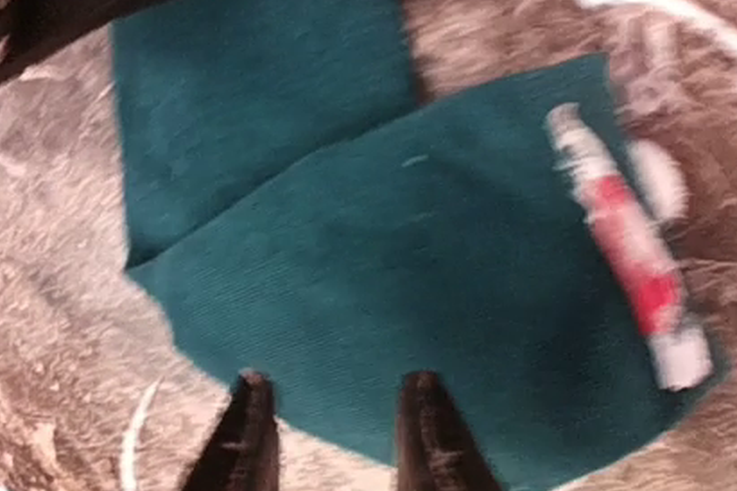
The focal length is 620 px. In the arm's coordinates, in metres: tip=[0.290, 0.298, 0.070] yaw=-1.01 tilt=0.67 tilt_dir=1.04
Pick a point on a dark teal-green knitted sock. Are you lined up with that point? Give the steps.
Dark teal-green knitted sock: pixel (338, 237)
Where the gripper would land, going straight down: (408, 340)
Offset right in the picture ≈ -0.013 m
Offset up in the picture ≈ 0.020 m
Picture right, in the arm's axes = (cos(yaw), sin(yaw)) = (cos(-1.01), sin(-1.01)) = (0.532, -0.847)
Picture up, in the arm's axes = (-sin(yaw), cos(yaw)) = (0.847, 0.532)
Move = offset right × picture right + offset up × picture up = -0.013 × (0.532, -0.847) + 0.020 × (0.847, 0.532) = (0.010, 0.022) m
Target = tip + move = (0.290, 0.298) + (0.010, 0.022) = (0.300, 0.320) m
Distance to move = √(0.010² + 0.022²) = 0.024 m
Lined up (within 0.02 m)? 0.024 ≥ 0.02, so no
